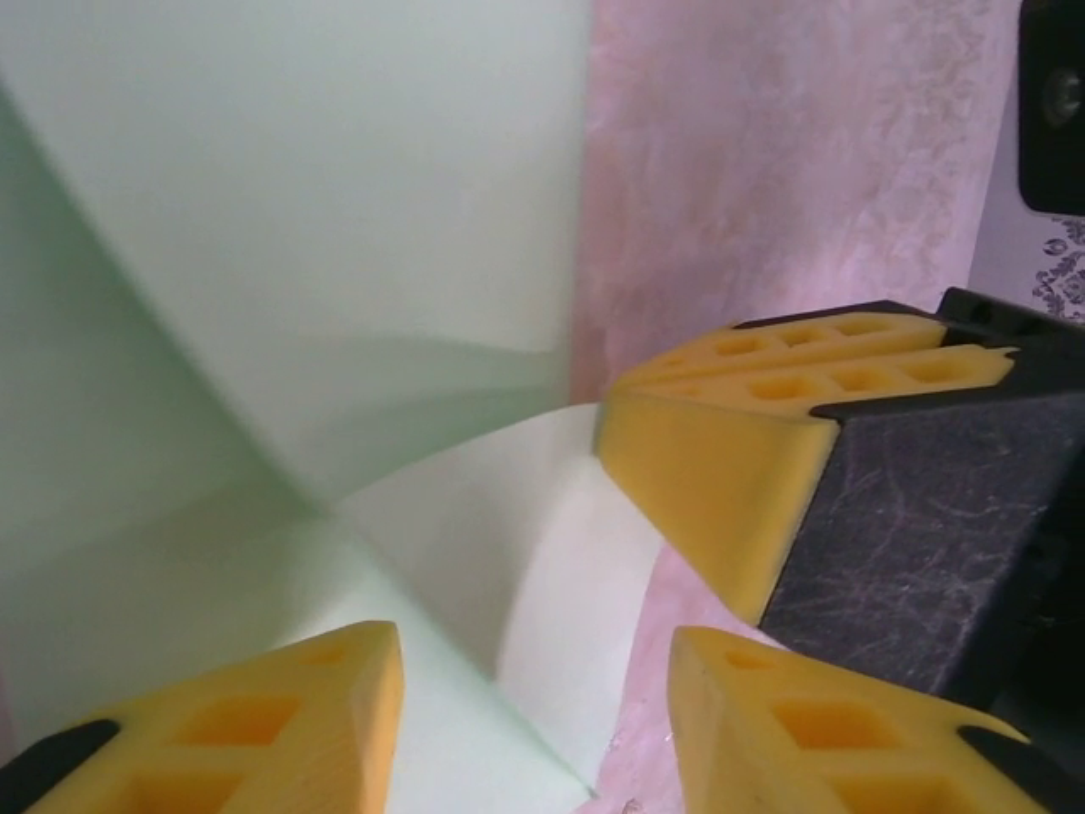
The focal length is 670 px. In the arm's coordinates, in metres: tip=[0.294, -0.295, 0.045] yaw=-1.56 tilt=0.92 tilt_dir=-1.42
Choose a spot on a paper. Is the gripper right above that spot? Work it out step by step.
Paper: at (506, 529)
Going straight down, the gripper lands at: (394, 580)
Offset right in the picture ~ 0.028 m
Offset up in the picture ~ -0.001 m
Picture right, in the arm's axes = (cos(yaw), sin(yaw)) = (cos(-1.56), sin(-1.56)) = (0.011, -1.000)
Picture up, in the arm's axes = (-sin(yaw), cos(yaw)) = (1.000, 0.011)
Move = offset right * picture right + offset up * picture up = 0.028 * (0.011, -1.000) + (-0.001) * (1.000, 0.011) = (-0.001, -0.028) m
Target = tip + move = (0.294, -0.295) + (-0.001, -0.028) = (0.293, -0.323) m
Distance to move = sqrt((-0.001)**2 + (-0.028)**2) = 0.028 m
Lined up (within 0.02 m)? 0.028 >= 0.02, so no
